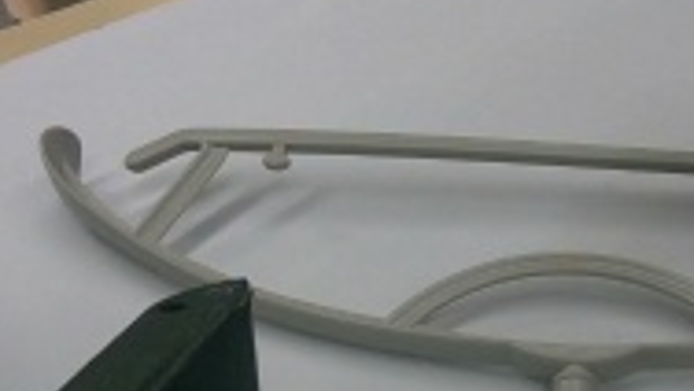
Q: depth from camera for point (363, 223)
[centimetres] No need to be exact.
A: It's 31cm away.
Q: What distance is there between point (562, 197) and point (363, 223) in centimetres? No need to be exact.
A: It comes to 8cm.
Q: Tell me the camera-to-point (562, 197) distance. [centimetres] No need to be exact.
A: Estimated at 31cm.
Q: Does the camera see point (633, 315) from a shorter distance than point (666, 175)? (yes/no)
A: yes
